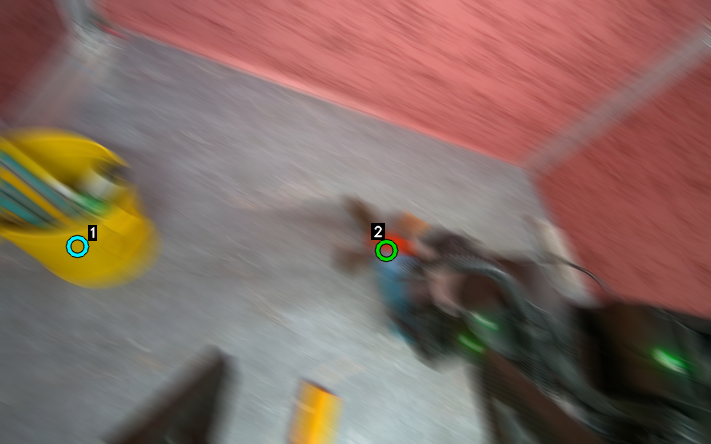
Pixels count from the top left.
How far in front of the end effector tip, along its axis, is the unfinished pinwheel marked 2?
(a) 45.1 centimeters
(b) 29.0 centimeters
(b) 29.0 centimeters

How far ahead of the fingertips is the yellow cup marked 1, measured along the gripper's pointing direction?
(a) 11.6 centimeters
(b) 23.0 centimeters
(a) 11.6 centimeters

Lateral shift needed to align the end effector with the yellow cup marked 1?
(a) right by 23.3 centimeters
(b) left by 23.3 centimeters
(b) left by 23.3 centimeters

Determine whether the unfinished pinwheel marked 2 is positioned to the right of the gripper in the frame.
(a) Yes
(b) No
(a) Yes

